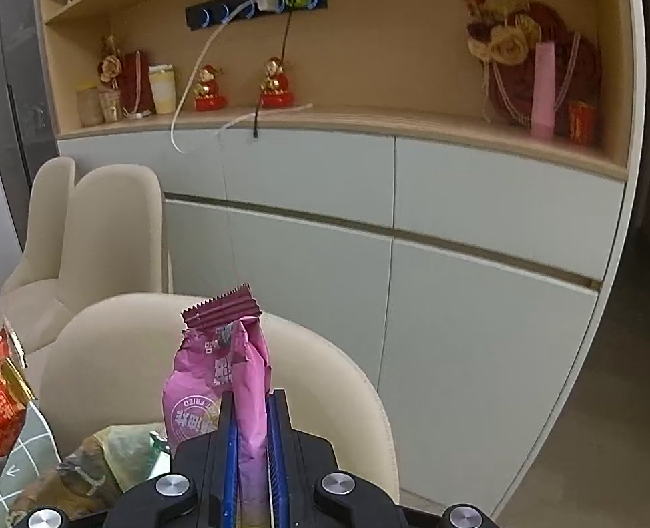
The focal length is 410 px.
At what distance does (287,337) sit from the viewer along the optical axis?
1.027 feet

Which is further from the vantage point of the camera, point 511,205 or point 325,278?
point 325,278

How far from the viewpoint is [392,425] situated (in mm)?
988

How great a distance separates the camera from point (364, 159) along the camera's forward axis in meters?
0.758

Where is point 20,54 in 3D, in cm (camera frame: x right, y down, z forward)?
(-117.7, -91.2, 118.5)

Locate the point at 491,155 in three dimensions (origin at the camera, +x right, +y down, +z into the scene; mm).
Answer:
(283, -182, 639)

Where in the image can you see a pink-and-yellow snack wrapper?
(229, 381)

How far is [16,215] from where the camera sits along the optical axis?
1743 millimetres

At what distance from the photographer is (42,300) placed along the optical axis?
3.670ft

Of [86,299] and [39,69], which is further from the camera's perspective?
[39,69]

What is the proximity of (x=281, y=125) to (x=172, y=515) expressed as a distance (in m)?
0.820

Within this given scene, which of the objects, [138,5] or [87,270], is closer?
[87,270]

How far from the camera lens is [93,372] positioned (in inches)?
13.19

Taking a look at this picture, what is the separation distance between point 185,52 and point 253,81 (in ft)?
0.971

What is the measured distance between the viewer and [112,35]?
1274 millimetres

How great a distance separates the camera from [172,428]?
0.126 m

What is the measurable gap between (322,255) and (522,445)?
638mm

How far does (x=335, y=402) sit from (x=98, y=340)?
0.741 feet
